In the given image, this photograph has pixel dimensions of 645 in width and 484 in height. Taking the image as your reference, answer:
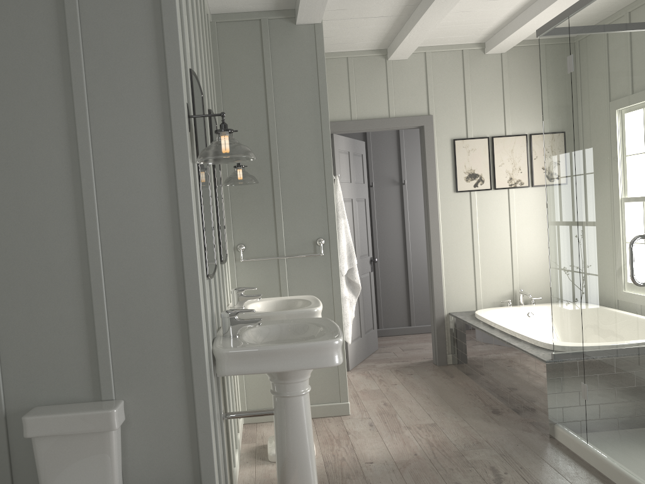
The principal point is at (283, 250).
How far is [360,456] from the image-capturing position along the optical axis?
3.21m

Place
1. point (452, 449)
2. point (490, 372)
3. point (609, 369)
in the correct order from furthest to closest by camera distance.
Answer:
point (490, 372)
point (452, 449)
point (609, 369)

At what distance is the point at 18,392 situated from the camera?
6.68 feet

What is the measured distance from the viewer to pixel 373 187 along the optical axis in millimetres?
6135

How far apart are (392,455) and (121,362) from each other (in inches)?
72.3

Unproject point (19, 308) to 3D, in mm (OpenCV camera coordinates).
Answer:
(-959, 209, 2020)

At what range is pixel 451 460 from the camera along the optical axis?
3079mm

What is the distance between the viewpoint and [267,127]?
3765 mm

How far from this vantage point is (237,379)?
3.69 metres

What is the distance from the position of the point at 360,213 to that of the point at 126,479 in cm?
375

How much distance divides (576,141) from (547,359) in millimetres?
1269

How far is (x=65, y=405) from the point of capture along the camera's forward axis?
6.60 feet

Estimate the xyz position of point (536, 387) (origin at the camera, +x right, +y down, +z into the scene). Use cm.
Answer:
(154, 83, 338)

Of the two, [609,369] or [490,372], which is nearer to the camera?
[609,369]

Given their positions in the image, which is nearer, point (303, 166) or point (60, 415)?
point (60, 415)

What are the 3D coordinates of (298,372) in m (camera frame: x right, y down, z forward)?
(0.07, 0.52, 2.39)

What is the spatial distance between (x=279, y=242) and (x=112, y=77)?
199cm

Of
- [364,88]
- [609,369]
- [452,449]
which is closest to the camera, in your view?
[609,369]

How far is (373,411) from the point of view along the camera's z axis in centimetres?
392

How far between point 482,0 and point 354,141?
69.6 inches

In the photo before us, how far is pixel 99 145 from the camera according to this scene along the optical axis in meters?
2.00

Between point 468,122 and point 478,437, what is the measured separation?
2.71 m

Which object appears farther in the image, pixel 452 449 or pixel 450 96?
pixel 450 96
